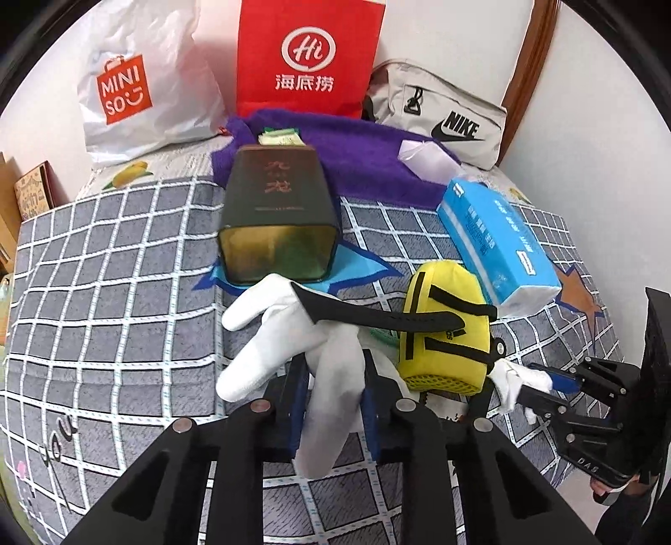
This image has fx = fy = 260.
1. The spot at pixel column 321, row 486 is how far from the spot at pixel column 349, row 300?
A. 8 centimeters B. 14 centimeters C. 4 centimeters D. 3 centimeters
B
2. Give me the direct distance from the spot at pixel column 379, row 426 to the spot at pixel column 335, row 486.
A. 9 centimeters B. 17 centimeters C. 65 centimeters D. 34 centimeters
A
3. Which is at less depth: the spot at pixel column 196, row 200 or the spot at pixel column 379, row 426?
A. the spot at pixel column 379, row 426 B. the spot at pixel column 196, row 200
A
